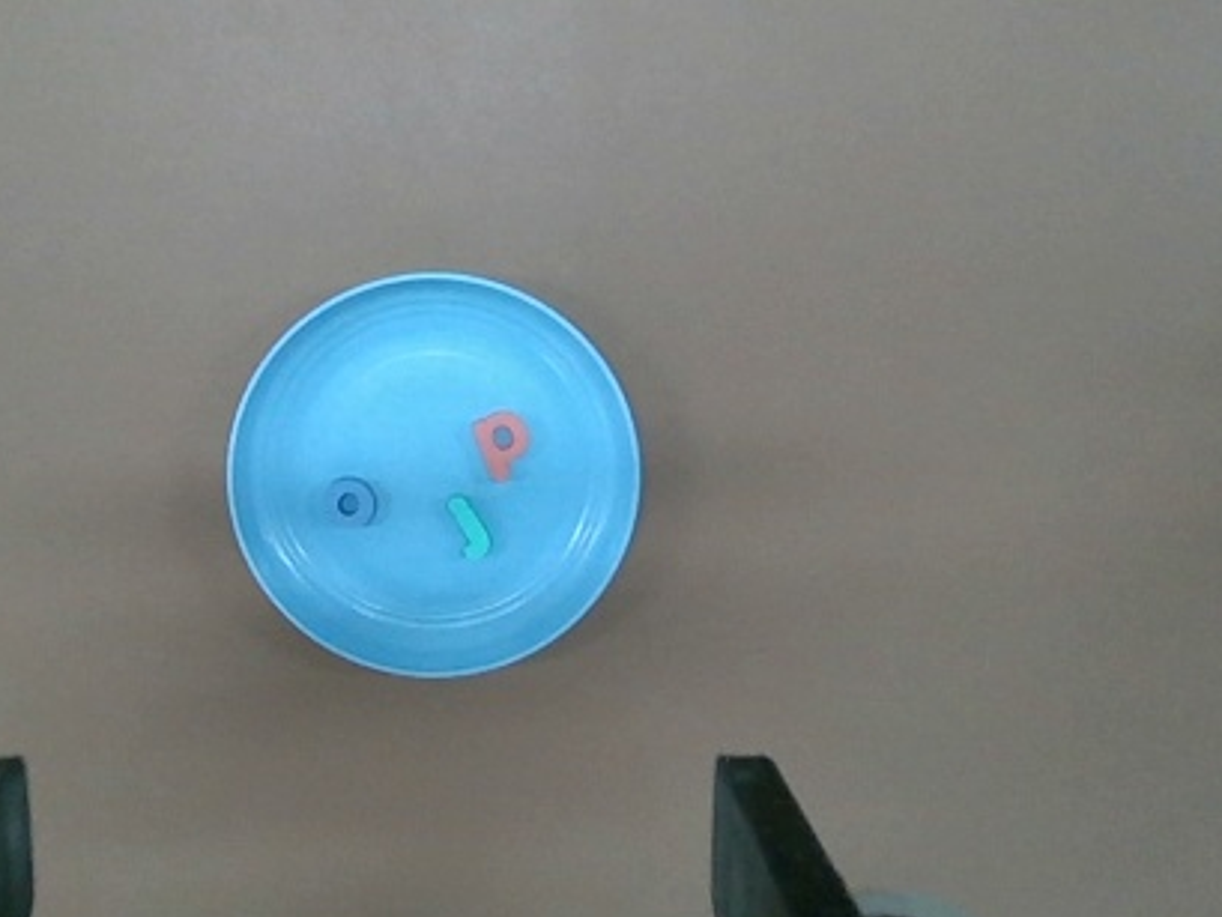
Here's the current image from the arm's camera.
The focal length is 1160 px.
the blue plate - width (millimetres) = 197
